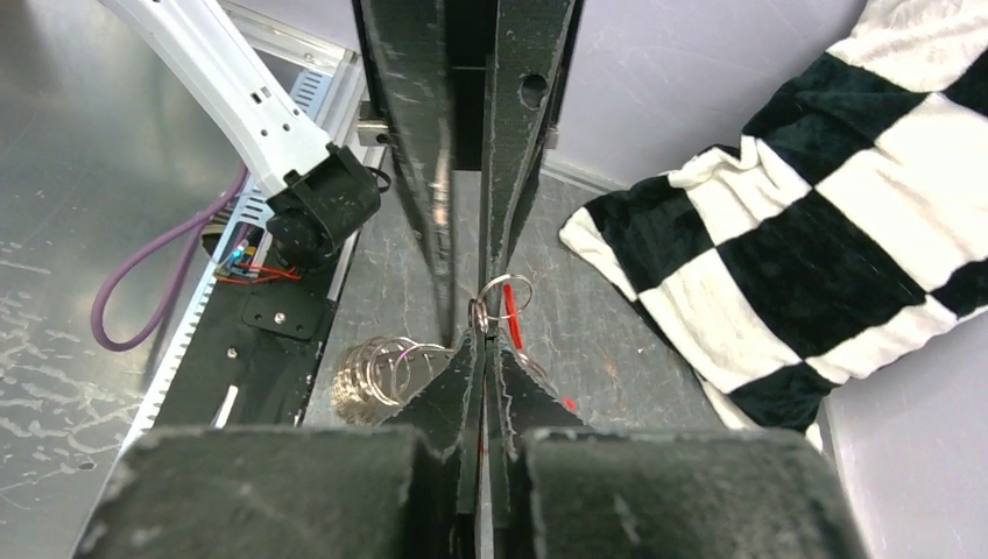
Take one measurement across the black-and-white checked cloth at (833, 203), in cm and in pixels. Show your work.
Physical span ≈ 30.9 cm
Endpoints: (764, 106), (930, 338)
Span in the image = √((930 − 764)² + (338 − 106)²) = 285 px
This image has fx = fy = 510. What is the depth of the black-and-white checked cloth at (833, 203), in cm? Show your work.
Distance = focal length × physical span / span in the image = 510 × 30.9 / 285 = 55.3 cm
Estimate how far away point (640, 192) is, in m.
0.67
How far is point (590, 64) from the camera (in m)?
0.66
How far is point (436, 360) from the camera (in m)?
0.54
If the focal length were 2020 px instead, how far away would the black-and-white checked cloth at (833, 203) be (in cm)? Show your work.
Distance = focal length × physical span / span in the image = 2020 × 30.9 / 285 = 219.0 cm
